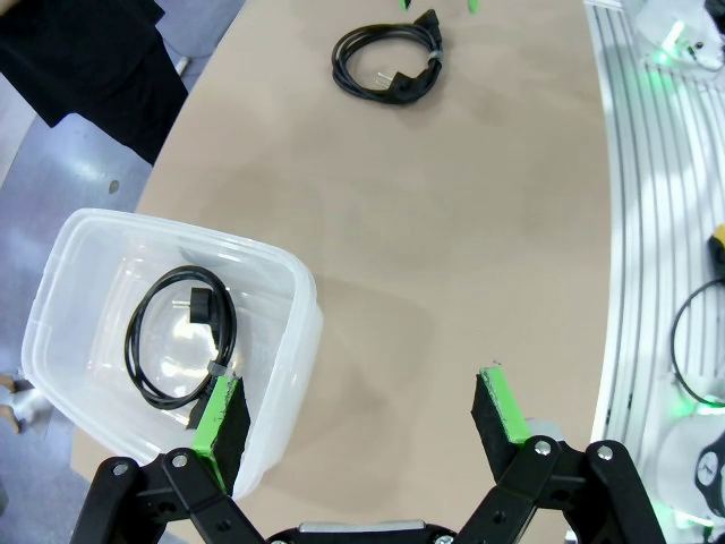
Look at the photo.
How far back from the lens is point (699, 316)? 0.45 m.
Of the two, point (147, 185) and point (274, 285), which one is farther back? Point (147, 185).
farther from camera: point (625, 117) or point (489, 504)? Point (625, 117).
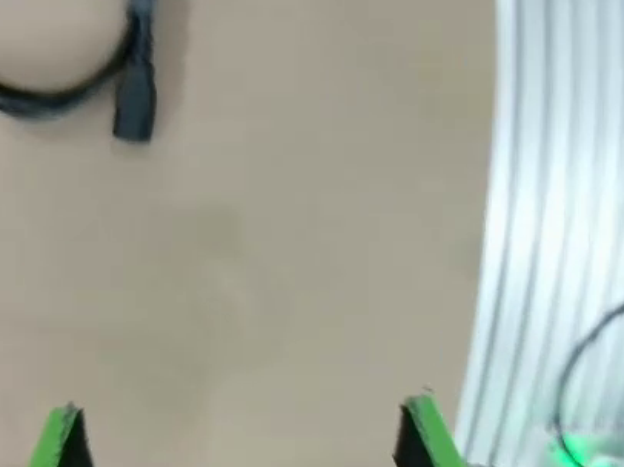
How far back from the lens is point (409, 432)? 0.13 m.
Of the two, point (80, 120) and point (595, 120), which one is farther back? Point (595, 120).
